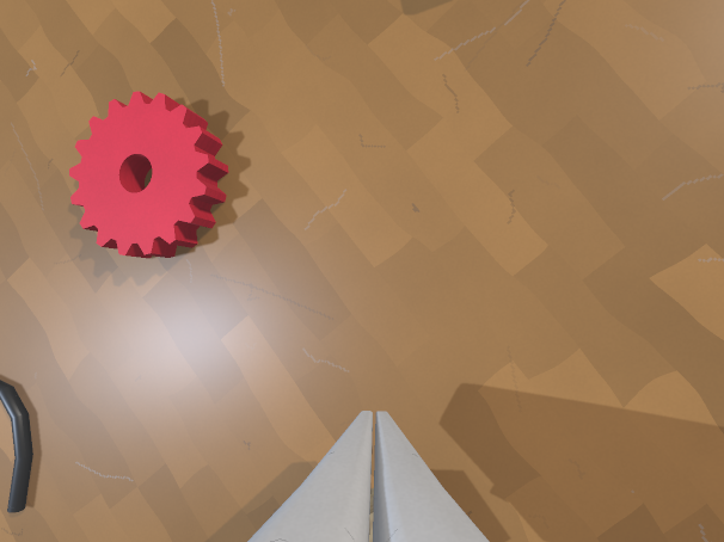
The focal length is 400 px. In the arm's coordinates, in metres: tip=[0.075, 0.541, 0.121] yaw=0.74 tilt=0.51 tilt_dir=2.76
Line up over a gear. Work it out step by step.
Gear: at (127, 171)
Where the gripper would land: (391, 405)
Gap right in the image ~ -0.095 m
Gap up in the image ~ 0.075 m
Image right, in the arm's axes = (cos(yaw), sin(yaw)) = (cos(0.74), sin(0.74)) = (0.738, 0.674)
Image up, in the arm's axes = (-sin(yaw), cos(yaw)) = (-0.674, 0.738)
Move = gap right * image right + gap up * image up = -0.095 * (0.738, 0.674) + 0.075 * (-0.674, 0.738) = (-0.121, -0.009) m
New position = tip + move = (0.075, 0.541) + (-0.121, -0.009) = (-0.046, 0.532) m
Distance to move = sqrt((-0.121)**2 + (-0.009)**2) = 0.121 m
Lined up already (within 0.02 m)? 0.121 >= 0.02, so no
